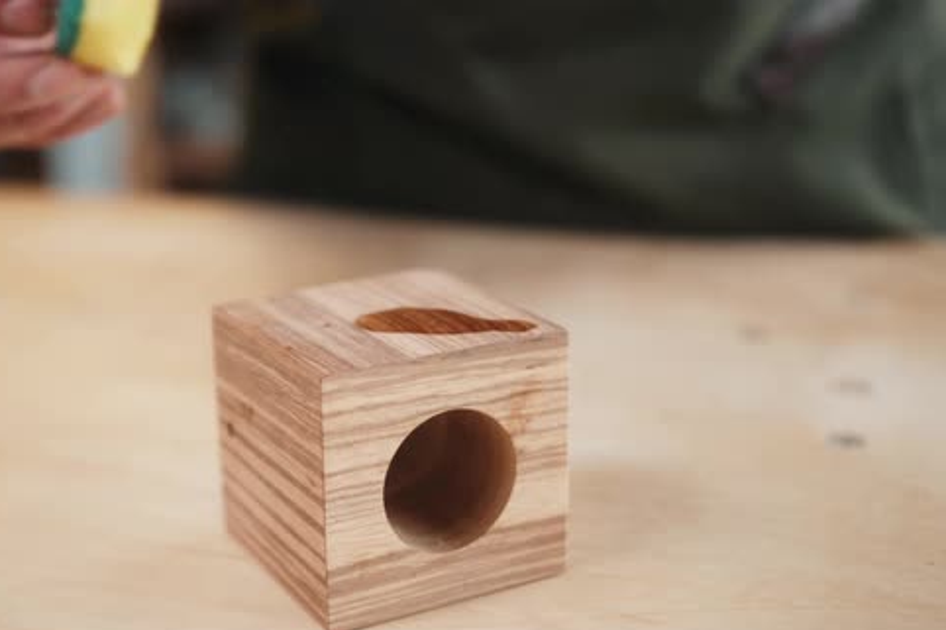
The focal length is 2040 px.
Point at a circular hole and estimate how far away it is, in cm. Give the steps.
Location: (450, 479)
Opposite edges: (403, 540), (495, 420)
Size in pixels = sqrt((495 - 403)^2 + (540 - 420)^2) = 151 px
True size: about 5.2 cm
Distance from the camera = focal length * true size / size in pixels = 2040 * 5.2 / 151 = 70.3 cm
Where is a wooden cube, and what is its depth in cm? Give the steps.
Location: (391, 444)
Opposite edges: (218, 373), (564, 515)
Size in pixels = sqrt((564 - 218)^2 + (515 - 373)^2) = 374 px
True size: about 12.2 cm
Distance from the camera = focal length * true size / size in pixels = 2040 * 12.2 / 374 = 66.5 cm
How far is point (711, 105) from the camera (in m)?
1.02
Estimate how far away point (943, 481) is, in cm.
74.4
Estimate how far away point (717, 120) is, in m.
1.03
